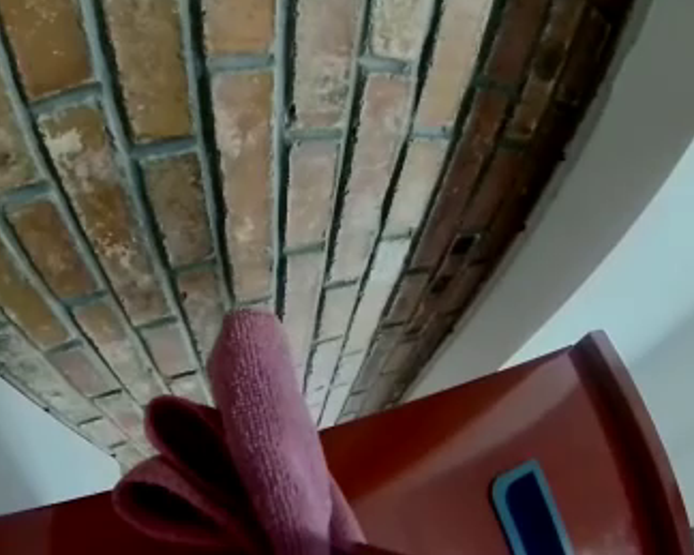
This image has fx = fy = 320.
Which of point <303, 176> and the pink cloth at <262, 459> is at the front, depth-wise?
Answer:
pink cloth at <262, 459>
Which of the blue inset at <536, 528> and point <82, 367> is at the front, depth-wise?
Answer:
blue inset at <536, 528>
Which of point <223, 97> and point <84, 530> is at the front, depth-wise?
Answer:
point <84, 530>
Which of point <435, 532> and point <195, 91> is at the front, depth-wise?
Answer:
point <435, 532>
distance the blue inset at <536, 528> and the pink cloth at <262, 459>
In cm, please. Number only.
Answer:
14.0
